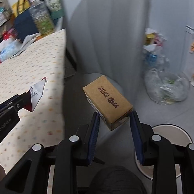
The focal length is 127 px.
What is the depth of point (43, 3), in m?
0.468
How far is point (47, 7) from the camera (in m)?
0.602
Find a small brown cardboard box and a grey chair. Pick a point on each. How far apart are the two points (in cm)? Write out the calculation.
Small brown cardboard box: at (107, 101), depth: about 11.3 cm
Grey chair: at (105, 28), depth: about 53.4 cm
Gap across the image: about 26.5 cm
Depth gap = 53.4 - 11.3 = 42.1 cm
Distance = sqrt(gap across the image^2 + depth gap^2) = sqrt(26.5^2 + 42.1^2) = 49.7 cm
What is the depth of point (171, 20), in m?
0.783
